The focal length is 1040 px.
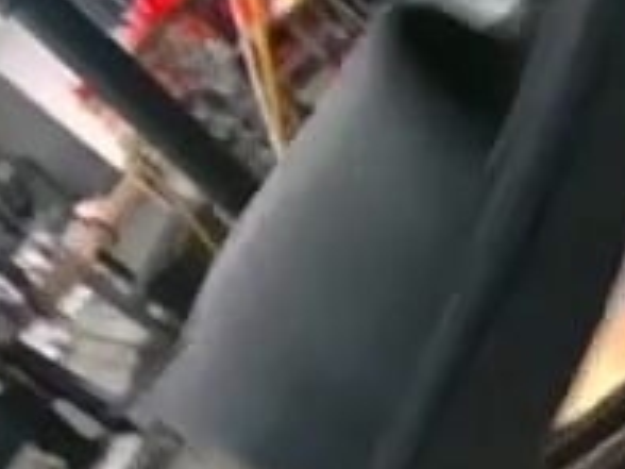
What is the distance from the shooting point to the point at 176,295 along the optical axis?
4777mm

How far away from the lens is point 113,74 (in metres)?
1.031

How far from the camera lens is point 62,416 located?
4.877m

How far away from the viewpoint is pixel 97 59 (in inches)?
40.46

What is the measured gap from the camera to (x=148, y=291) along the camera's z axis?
15.516 feet
